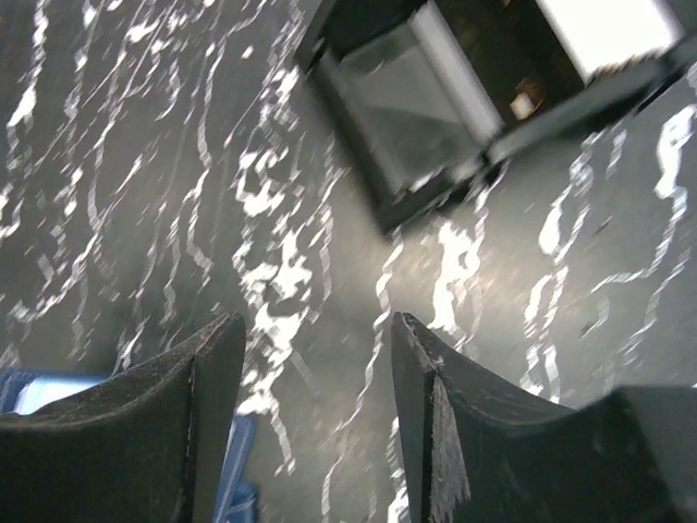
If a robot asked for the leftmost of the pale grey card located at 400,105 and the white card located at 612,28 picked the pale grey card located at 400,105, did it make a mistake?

no

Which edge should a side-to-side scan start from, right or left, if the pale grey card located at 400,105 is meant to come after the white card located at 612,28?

right

